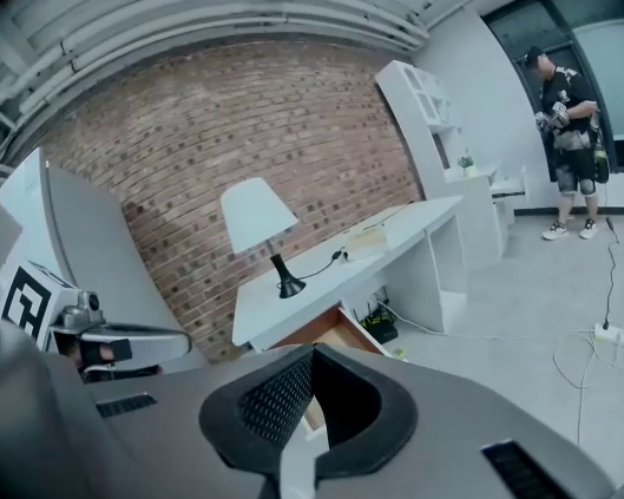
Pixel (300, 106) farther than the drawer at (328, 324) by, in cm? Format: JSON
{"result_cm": 41.3}

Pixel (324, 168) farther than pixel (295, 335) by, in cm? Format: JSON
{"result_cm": 55.0}

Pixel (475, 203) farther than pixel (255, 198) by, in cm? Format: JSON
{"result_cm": 61.5}

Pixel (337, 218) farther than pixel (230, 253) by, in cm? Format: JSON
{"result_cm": 24.3}

